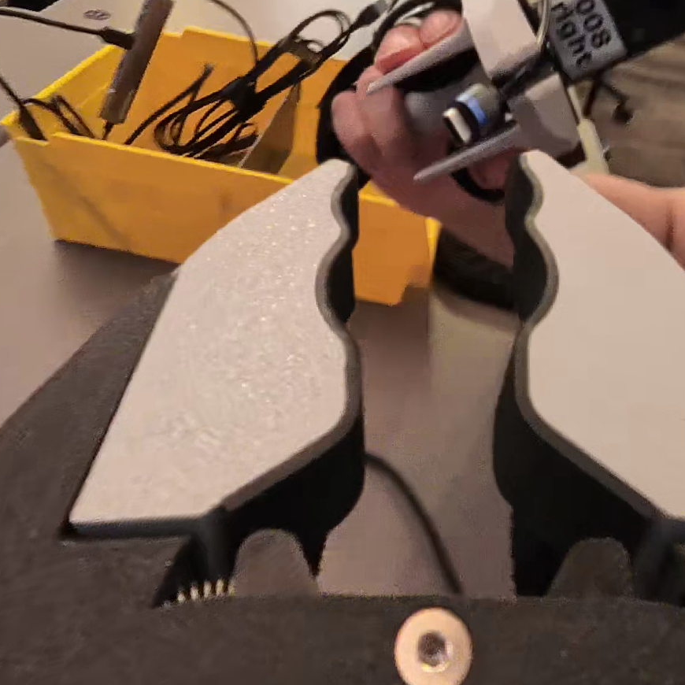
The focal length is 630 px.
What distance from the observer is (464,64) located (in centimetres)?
21.9

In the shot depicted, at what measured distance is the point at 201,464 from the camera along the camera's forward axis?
0.244 feet

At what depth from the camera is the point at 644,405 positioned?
0.239 ft

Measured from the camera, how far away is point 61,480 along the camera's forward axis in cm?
7.5

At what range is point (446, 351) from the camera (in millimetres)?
463

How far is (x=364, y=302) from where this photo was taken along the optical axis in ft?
1.606

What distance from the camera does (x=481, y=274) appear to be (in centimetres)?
49.3

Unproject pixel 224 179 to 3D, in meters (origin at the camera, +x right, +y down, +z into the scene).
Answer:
(-0.074, -0.110, 0.418)

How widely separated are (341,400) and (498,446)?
2.6 cm

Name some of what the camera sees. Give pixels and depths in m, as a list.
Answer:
- yellow bin (144, 187): 0.440 m
- slim gray hub (134, 57): 0.471 m

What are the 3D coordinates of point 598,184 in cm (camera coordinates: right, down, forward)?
(19.3, -11.8, 43.6)

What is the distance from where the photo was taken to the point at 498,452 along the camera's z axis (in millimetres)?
83
